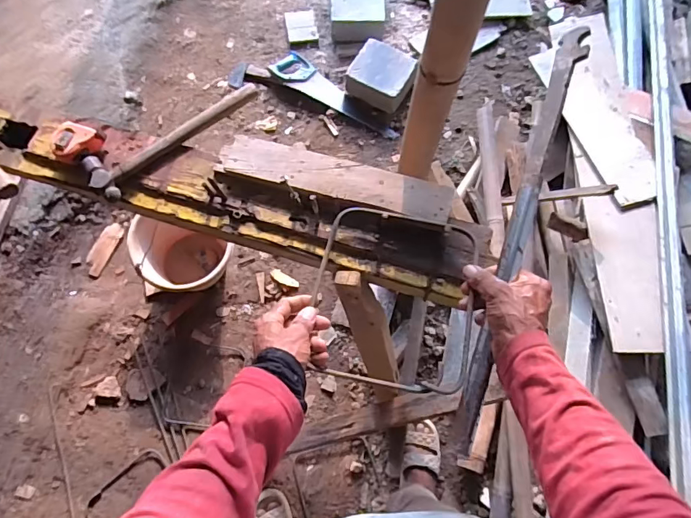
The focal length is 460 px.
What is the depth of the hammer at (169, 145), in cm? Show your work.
Edge pixels: (86, 170), (258, 93)
Actual size across the line of sight ≈ 27.8 cm
Apparent size = √((258 - 86)² + (170 - 93)²) = 188 px
Depth = focal length × actual size / apparent size = 460 × 27.8 / 188 = 68.0 cm
